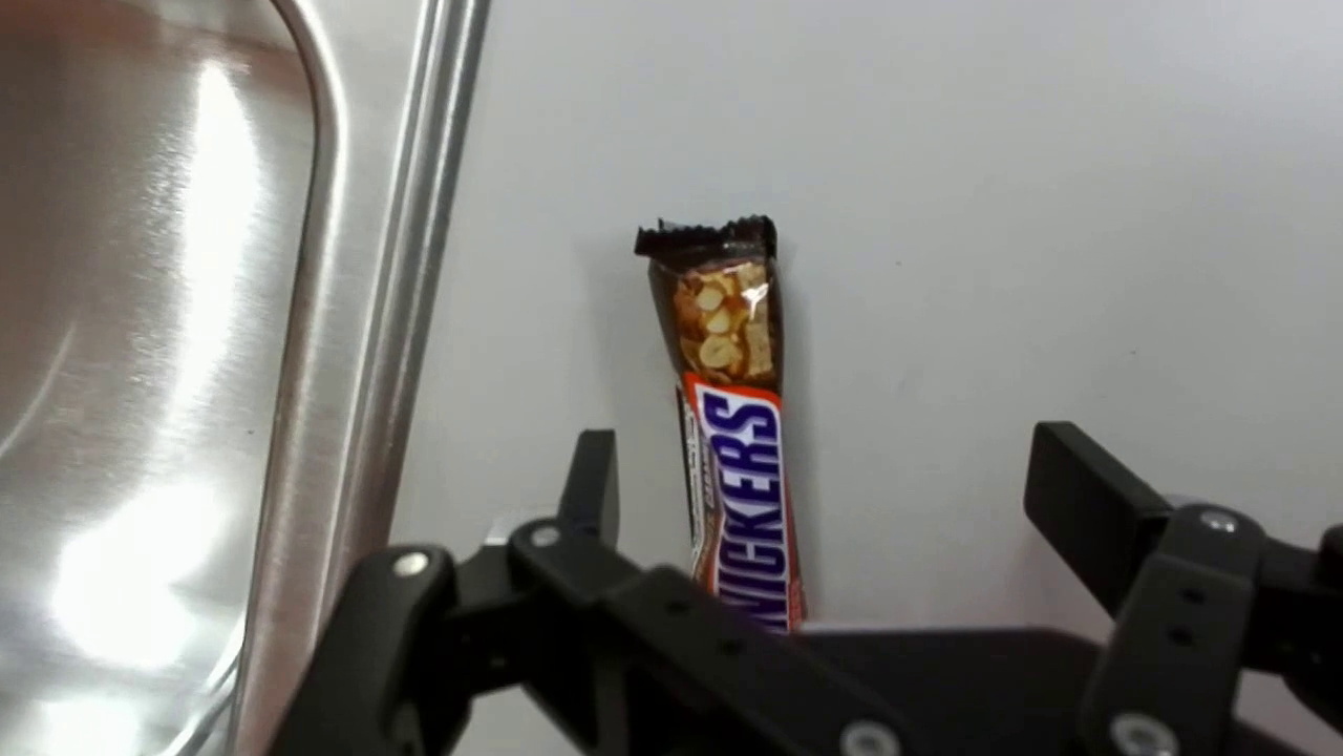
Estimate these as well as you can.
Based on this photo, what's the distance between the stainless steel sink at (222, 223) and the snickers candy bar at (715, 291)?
5.2 inches
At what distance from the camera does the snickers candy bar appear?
7.0 inches
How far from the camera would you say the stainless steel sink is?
8.0 inches
